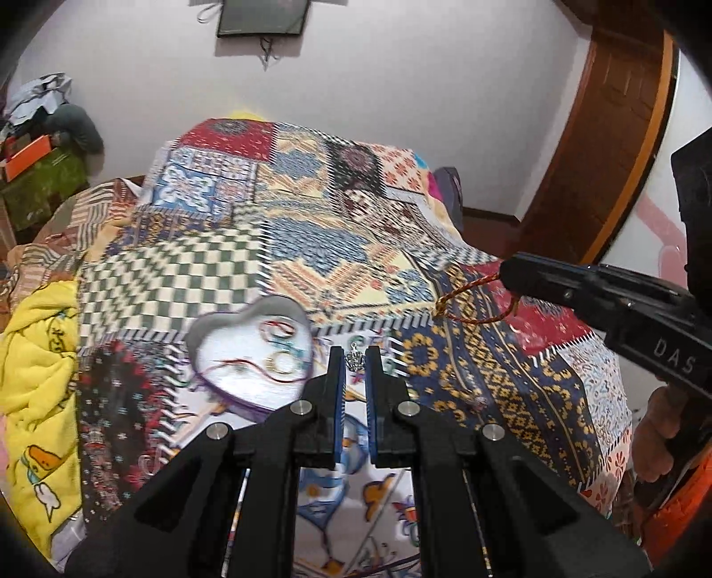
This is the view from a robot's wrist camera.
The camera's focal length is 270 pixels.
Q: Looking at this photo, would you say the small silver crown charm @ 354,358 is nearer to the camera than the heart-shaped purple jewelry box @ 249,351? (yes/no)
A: No.
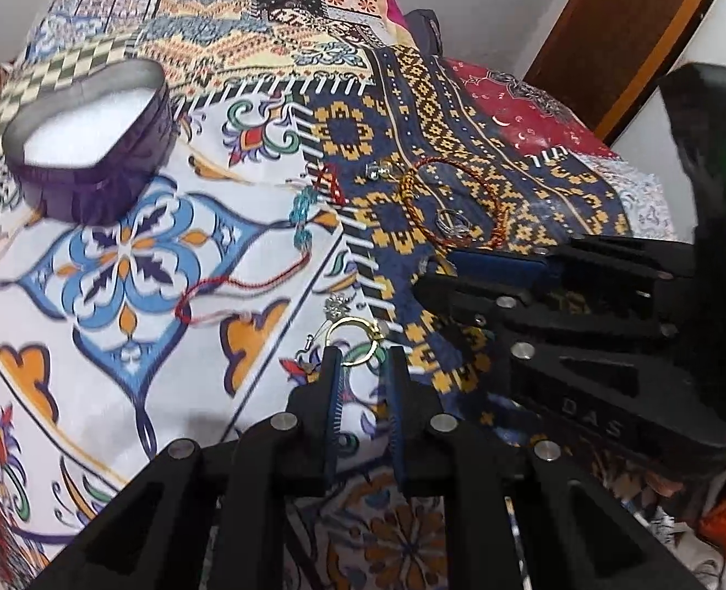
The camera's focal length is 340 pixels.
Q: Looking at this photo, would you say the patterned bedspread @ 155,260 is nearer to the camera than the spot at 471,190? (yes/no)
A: Yes.
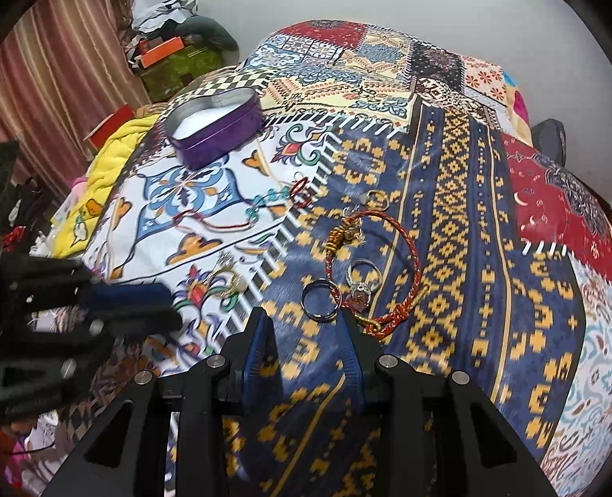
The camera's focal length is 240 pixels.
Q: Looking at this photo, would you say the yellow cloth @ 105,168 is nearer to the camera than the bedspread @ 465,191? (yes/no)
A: No.
